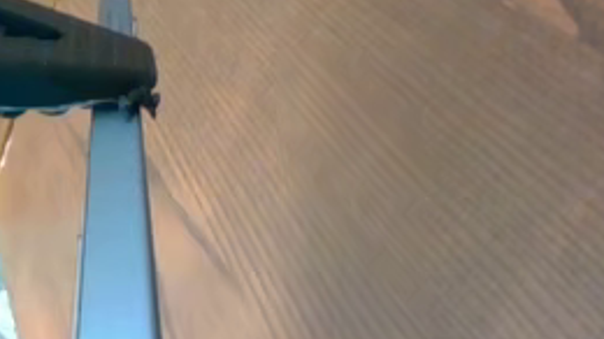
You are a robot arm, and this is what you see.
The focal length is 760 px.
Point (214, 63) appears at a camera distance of 17.5 in.
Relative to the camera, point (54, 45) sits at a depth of 4.0 in.
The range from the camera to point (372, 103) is 13.2 in.
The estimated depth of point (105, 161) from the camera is 3.6 in.
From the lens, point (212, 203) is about 16.7 in away.
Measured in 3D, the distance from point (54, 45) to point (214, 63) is 13.6 in.
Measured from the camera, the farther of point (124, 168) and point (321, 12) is point (321, 12).
